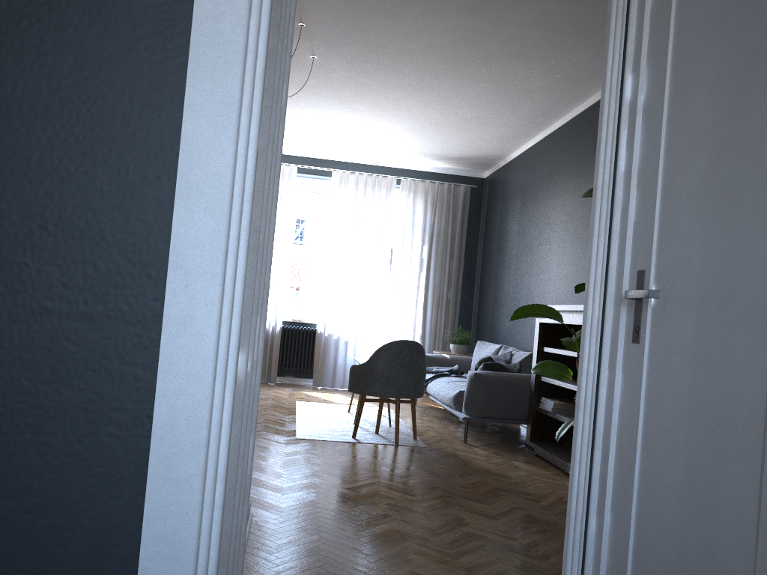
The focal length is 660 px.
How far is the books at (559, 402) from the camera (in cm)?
507.7
